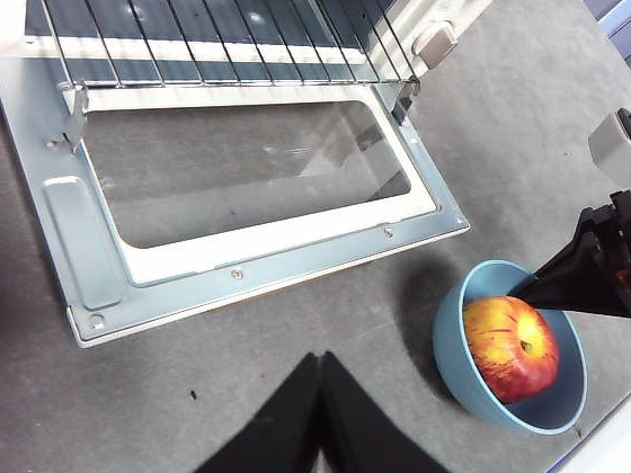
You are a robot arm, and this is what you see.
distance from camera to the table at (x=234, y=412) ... 29.4 centimeters
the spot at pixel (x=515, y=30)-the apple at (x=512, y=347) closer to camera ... The apple at (x=512, y=347)
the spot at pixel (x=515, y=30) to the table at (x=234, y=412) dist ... 68.7 centimeters
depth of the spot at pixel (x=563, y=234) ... 55.7 centimeters
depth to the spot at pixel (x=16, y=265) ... 27.6 centimeters
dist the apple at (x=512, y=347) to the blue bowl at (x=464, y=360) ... 4.2 centimeters
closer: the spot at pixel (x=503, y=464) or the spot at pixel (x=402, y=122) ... The spot at pixel (x=503, y=464)
